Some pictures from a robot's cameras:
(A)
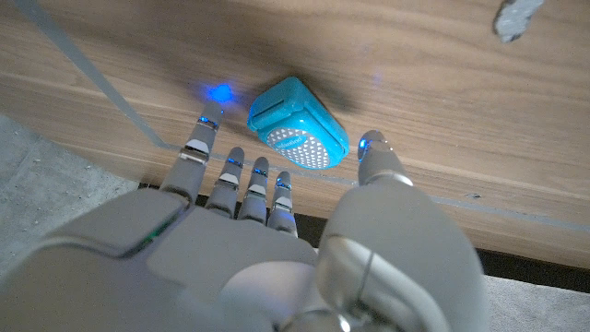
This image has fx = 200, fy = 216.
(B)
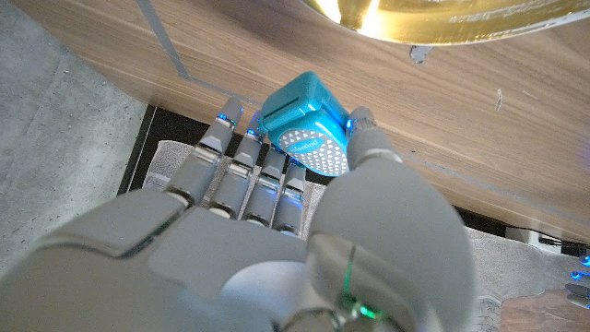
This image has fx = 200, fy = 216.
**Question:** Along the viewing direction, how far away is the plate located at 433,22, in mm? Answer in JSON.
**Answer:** {"estimate_mm": 141}

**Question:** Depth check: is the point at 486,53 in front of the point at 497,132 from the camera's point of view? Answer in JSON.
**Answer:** {"estimate": true}

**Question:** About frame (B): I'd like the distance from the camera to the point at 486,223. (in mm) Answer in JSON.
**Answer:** {"estimate_mm": 706}

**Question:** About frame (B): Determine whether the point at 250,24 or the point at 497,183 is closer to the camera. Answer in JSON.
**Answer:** {"estimate": "point at 250,24"}

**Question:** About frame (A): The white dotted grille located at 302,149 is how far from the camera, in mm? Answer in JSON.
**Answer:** {"estimate_mm": 160}

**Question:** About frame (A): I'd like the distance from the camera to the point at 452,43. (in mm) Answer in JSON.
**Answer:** {"estimate_mm": 106}

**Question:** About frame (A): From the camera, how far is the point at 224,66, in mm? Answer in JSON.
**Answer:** {"estimate_mm": 145}

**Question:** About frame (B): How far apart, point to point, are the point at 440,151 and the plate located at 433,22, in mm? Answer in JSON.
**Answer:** {"estimate_mm": 261}

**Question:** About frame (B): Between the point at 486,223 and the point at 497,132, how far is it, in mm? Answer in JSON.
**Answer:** {"estimate_mm": 656}

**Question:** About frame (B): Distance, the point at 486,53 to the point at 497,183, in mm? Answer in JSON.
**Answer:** {"estimate_mm": 365}

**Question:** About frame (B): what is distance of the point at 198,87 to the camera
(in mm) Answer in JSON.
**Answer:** {"estimate_mm": 373}

